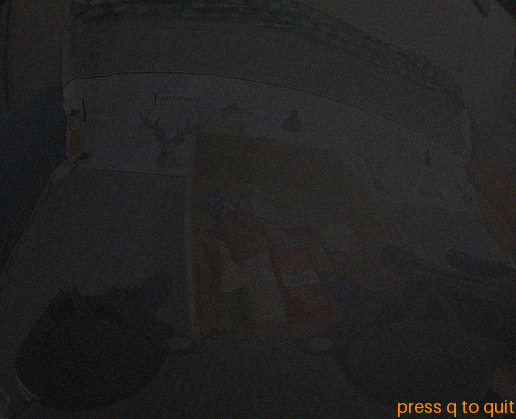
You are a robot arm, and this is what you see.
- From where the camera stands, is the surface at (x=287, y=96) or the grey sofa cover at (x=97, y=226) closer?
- the grey sofa cover at (x=97, y=226)
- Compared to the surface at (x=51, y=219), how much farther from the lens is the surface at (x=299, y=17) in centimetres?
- 17.0 cm
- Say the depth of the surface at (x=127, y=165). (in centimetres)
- 49.3 cm
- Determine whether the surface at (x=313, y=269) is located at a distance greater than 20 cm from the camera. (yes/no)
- yes
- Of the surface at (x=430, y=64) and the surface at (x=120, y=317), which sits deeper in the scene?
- the surface at (x=430, y=64)
